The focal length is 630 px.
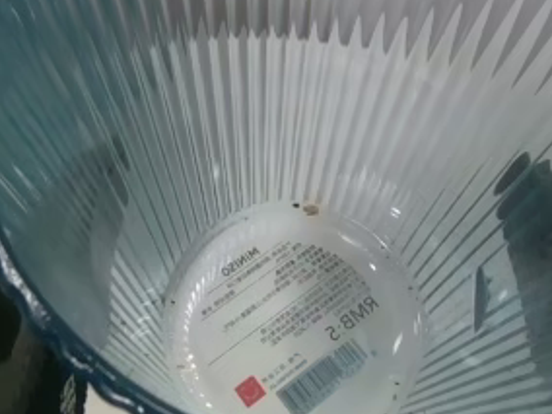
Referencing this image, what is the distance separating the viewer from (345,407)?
0.141m

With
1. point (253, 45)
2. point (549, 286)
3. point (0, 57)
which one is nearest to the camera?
point (0, 57)

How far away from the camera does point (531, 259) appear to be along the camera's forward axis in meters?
0.121

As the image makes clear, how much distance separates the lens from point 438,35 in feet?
0.433

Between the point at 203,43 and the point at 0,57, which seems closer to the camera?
the point at 0,57

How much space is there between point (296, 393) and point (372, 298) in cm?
2.9

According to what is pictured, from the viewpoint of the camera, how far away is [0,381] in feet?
0.246

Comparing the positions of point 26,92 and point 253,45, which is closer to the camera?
point 26,92

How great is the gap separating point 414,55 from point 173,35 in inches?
2.02

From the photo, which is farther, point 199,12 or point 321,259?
point 321,259

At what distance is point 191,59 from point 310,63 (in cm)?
2.7

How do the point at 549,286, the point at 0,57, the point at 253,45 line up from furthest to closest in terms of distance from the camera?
1. the point at 253,45
2. the point at 549,286
3. the point at 0,57

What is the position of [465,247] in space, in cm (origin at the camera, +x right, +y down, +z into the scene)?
(4.1, 0.9, 13.9)

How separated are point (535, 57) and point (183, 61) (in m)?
0.069

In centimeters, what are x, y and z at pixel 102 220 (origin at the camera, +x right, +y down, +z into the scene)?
(-3.4, 0.3, 12.1)

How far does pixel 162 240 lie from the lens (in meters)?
0.143

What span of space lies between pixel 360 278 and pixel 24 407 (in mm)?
95

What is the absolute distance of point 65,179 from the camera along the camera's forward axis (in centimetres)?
10.7

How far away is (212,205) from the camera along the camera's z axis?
0.152 m

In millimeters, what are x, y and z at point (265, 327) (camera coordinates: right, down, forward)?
(-3, 28, 150)

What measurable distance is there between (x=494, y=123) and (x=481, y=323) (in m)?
0.041

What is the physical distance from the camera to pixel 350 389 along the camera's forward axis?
0.144 meters

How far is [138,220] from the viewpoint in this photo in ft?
0.444
